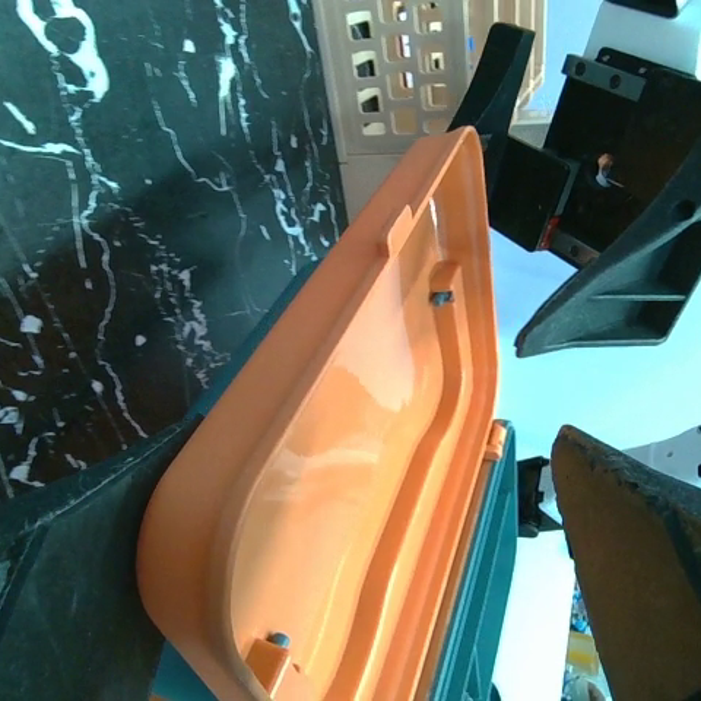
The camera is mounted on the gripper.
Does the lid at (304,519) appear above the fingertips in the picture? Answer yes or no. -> no
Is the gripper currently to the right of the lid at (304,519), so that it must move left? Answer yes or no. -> yes
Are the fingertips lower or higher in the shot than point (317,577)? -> higher
